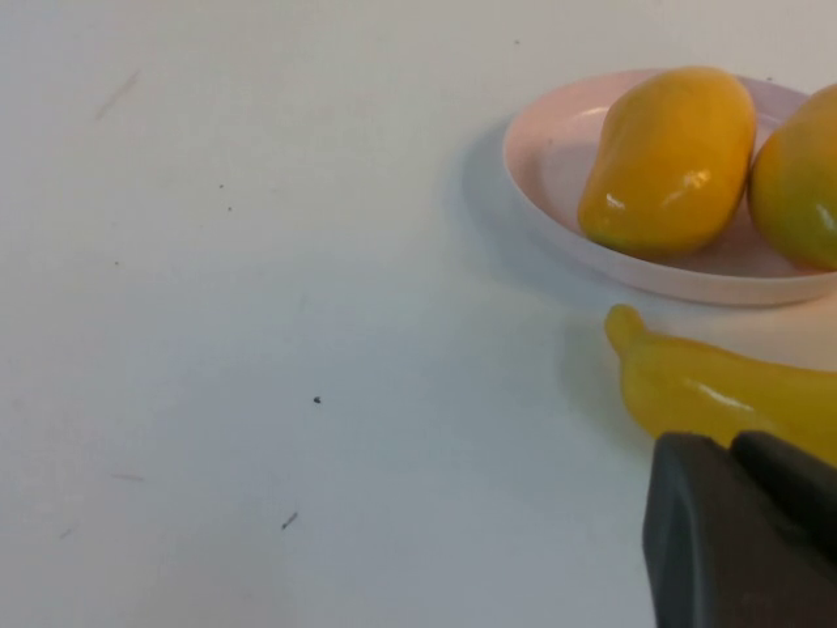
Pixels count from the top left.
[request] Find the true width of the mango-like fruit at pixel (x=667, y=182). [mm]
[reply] 60 millimetres
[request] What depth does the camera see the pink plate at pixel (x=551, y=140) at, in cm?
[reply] 40.9 centimetres
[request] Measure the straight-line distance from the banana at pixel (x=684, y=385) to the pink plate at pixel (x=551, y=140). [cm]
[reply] 19.9 centimetres
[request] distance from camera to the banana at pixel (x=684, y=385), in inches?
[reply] 9.7 inches
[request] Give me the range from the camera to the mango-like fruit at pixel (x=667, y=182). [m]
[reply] 0.307 metres
